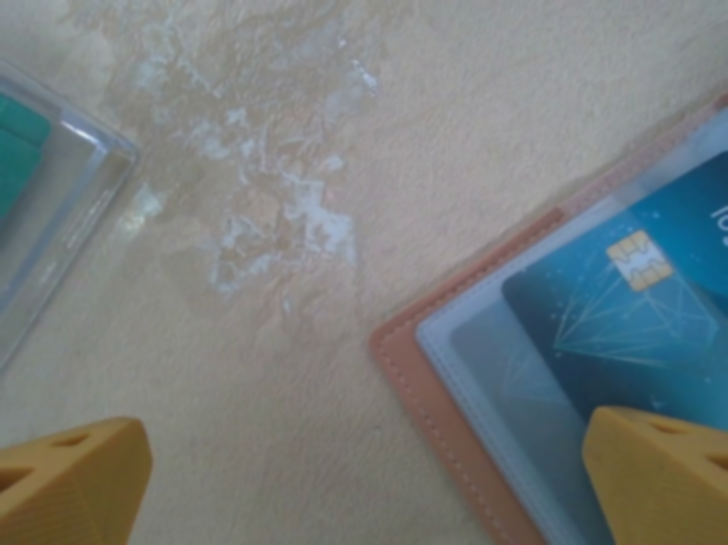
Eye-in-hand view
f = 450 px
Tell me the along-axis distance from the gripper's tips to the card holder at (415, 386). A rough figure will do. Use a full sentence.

Counting only the direction the gripper points, the card holder at (415, 386) is ahead of the jaw tips by 17 mm.

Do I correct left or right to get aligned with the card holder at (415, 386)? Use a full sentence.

To reach the card holder at (415, 386), the hand has to go right.

